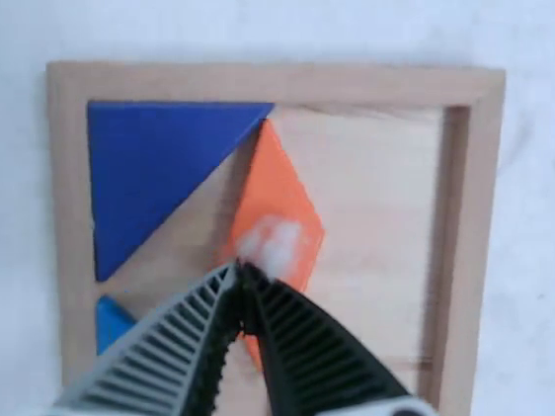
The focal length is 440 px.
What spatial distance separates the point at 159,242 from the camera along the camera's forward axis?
128 mm

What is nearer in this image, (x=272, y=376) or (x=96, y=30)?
(x=272, y=376)

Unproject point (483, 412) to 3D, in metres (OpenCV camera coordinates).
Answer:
(0.067, 0.067, 0.149)

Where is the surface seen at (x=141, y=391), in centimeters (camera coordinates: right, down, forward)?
(-2.5, 3.4, 8.3)

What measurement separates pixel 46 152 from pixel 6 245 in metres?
0.029

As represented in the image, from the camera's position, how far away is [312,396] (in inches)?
3.31

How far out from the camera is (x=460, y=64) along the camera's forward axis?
0.130 meters

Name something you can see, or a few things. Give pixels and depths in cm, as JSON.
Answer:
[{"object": "orange parallelogram", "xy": [277, 208], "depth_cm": 12.7}, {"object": "large blue triangle", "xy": [159, 168], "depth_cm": 12.1}, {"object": "square wooden tray", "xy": [277, 83], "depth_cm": 12.4}]

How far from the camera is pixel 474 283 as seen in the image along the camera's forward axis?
0.137 metres

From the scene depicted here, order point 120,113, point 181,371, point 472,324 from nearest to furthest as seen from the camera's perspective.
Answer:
1. point 181,371
2. point 120,113
3. point 472,324

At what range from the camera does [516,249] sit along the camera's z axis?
0.141 m

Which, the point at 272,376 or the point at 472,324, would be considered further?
the point at 472,324

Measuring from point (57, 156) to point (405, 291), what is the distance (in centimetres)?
10.8

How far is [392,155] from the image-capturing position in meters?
0.130

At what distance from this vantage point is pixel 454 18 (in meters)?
0.127

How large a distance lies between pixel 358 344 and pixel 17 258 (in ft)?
0.322

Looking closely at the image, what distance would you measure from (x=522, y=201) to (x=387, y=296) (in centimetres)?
5.1

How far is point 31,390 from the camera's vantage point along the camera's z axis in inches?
5.26
